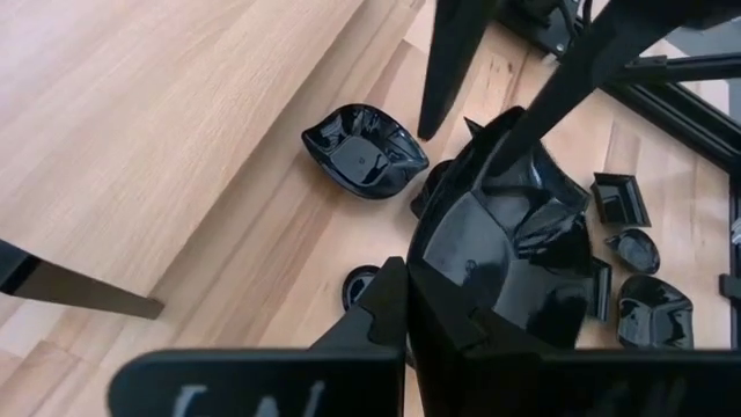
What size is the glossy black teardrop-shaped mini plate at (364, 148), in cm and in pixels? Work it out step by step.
Physical size ≈ 8.6 cm
Opposite edges: (333, 112), (400, 189)
Size in the image = √((400 - 333)² + (189 - 112)²) = 102 px
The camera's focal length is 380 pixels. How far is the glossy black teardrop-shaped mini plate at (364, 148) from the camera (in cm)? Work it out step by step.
Depth = focal length · physical size / size in the image = 380 · 8.6 / 102 = 32.0 cm
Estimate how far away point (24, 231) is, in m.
0.209
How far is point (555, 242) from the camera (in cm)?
14.7
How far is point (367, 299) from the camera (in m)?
0.077
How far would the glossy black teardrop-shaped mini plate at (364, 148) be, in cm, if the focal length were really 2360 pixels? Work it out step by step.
Depth = focal length · physical size / size in the image = 2360 · 8.6 / 102 = 199.0 cm
